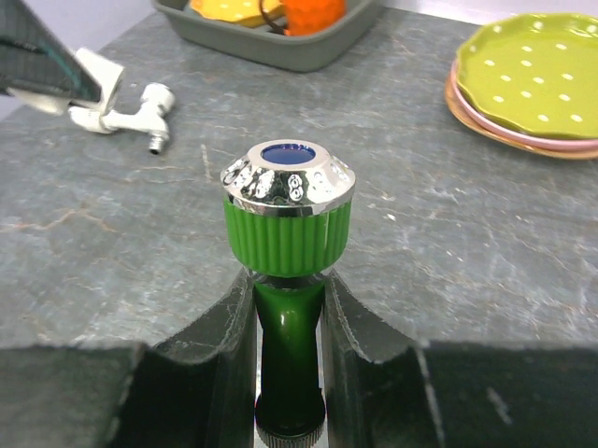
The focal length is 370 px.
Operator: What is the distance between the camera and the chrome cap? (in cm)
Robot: 9.3
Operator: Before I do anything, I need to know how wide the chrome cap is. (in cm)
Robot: 3.7
